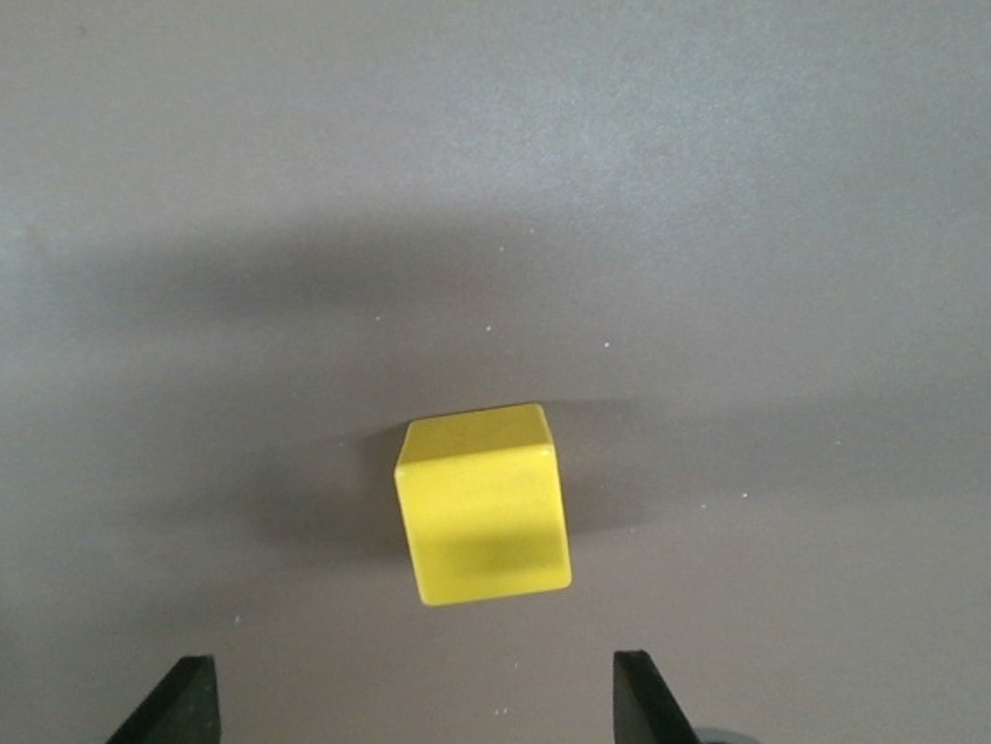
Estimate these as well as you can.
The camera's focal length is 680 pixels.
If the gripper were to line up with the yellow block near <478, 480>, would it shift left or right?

With the gripper as reference, the yellow block near <478, 480> sits to the right.

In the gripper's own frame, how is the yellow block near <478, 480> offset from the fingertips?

In the end effector's own frame, reaching the yellow block near <478, 480> takes a move of 1.7 cm to the right, 3.6 cm up and 4.8 cm forward.

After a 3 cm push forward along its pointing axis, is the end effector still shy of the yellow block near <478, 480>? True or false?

True

